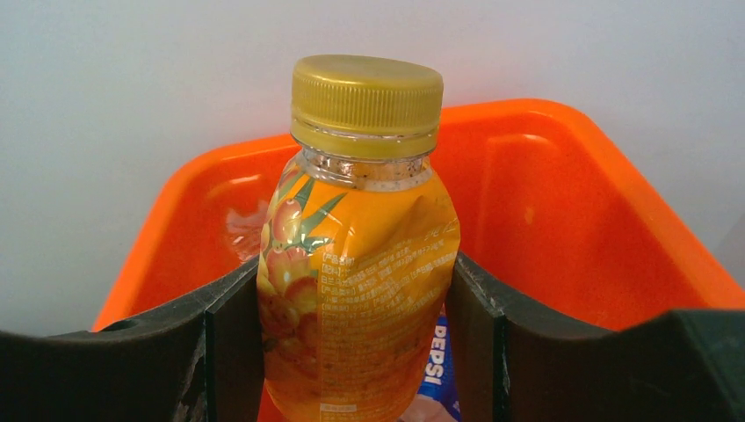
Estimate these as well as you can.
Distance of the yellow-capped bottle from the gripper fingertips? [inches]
2.1 inches

